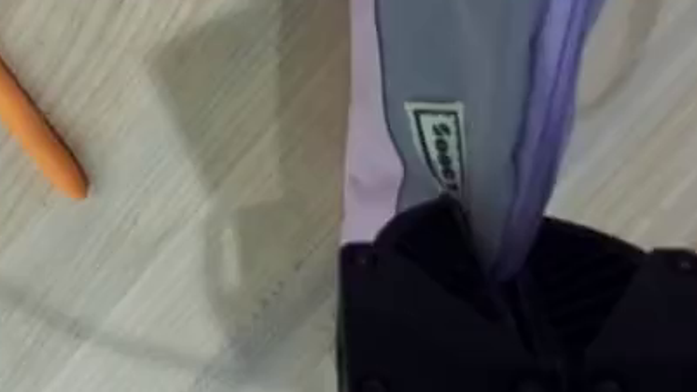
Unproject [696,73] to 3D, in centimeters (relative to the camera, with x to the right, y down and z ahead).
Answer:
(15.2, -5.3, 27.9)

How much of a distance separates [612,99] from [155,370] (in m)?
0.224

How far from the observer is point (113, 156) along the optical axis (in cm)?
22.8

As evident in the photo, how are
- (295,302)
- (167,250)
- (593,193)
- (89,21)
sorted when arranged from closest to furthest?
(89,21) < (167,250) < (295,302) < (593,193)

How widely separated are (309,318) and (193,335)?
0.049 meters

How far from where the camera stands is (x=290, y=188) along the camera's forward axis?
0.249m

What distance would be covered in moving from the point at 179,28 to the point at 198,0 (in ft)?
0.039

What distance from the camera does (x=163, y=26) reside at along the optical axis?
218 mm

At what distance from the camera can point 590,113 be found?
27.3 cm

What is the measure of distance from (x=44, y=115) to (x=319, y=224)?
110 millimetres

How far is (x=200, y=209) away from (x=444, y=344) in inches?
5.51

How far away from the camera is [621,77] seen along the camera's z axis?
271 millimetres

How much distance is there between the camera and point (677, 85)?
0.279 m

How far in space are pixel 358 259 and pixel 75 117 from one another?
12.6 cm

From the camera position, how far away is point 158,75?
223mm

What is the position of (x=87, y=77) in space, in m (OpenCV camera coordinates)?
(-0.091, -0.041, 0.217)

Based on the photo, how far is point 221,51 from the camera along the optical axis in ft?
0.740

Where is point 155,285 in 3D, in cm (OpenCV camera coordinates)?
(-7.6, 3.5, 24.8)

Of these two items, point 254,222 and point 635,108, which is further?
point 635,108

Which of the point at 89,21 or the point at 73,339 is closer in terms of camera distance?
the point at 89,21

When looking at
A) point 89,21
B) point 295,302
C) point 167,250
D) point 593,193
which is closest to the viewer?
point 89,21

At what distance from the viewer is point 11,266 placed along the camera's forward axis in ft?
0.759
